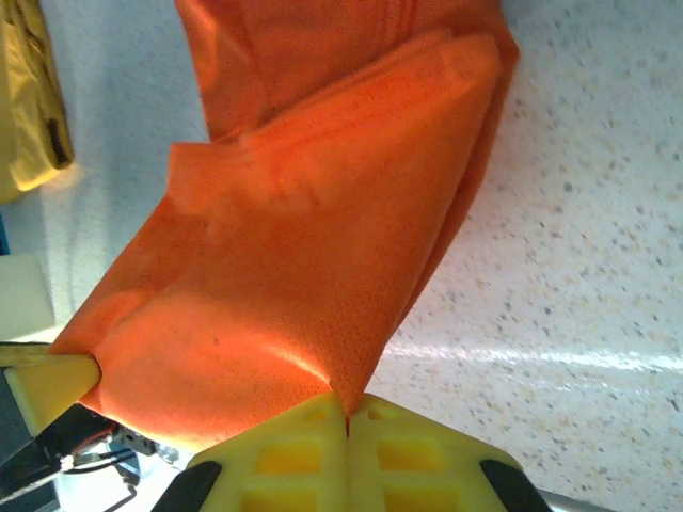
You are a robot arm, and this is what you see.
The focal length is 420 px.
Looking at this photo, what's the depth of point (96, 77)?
approximately 15.5 inches

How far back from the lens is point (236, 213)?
approximately 9.2 inches

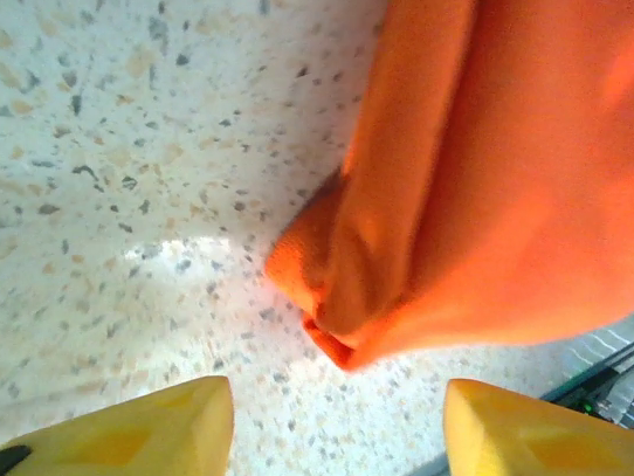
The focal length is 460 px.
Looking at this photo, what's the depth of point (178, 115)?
approximately 3.3 inches

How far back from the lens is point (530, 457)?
approximately 2.4 inches

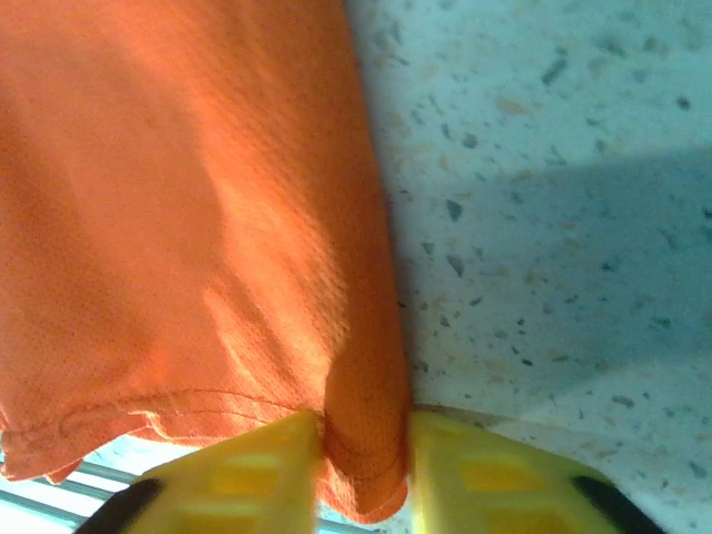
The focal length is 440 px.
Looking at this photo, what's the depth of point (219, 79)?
approximately 2.7 inches

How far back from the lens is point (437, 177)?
approximately 2.7 inches

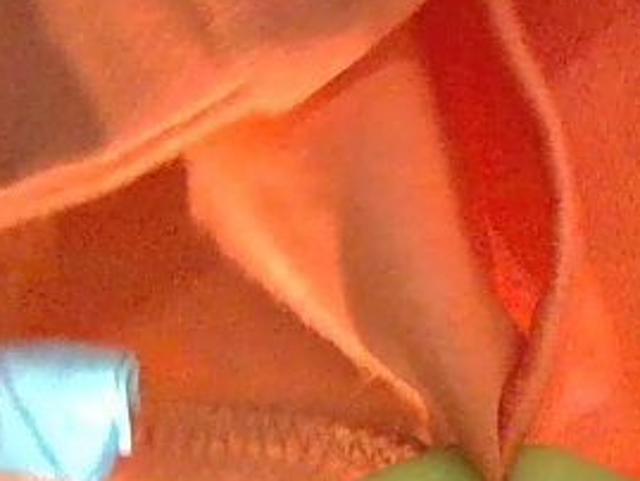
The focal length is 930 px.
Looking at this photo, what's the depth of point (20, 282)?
approximately 5.6 inches

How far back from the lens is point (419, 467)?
approximately 3.3 inches

